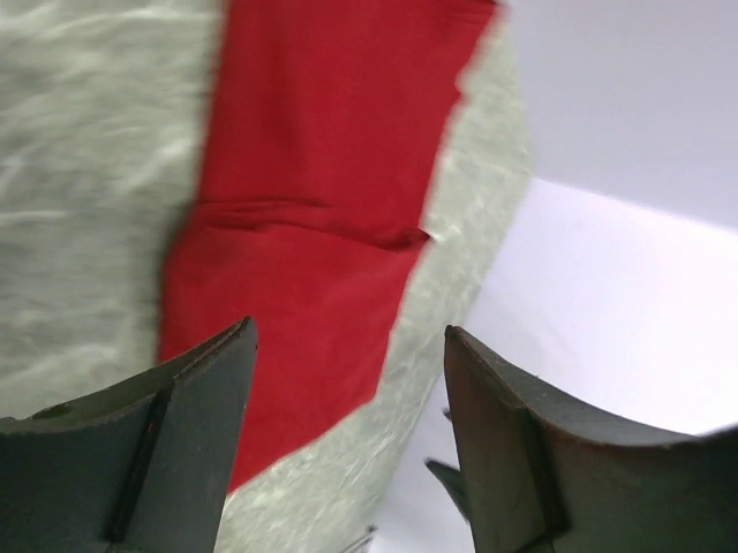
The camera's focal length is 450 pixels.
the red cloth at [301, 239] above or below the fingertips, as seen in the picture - above
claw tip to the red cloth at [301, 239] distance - 155 mm
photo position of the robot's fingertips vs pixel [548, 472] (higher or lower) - higher
